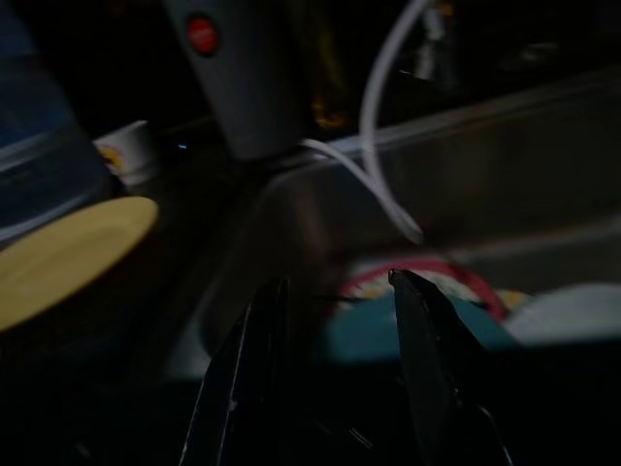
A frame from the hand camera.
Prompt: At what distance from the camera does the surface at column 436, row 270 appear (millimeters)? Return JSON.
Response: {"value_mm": 504}

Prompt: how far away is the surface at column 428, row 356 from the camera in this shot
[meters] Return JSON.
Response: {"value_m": 0.077}

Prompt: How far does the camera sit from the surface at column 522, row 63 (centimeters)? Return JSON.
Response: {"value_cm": 47.5}

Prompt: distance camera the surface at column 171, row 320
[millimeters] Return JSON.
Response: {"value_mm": 279}

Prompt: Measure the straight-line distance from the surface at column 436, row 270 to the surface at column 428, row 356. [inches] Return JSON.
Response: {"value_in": 17.7}

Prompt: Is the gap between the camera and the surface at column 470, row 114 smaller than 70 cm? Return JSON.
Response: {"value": true}

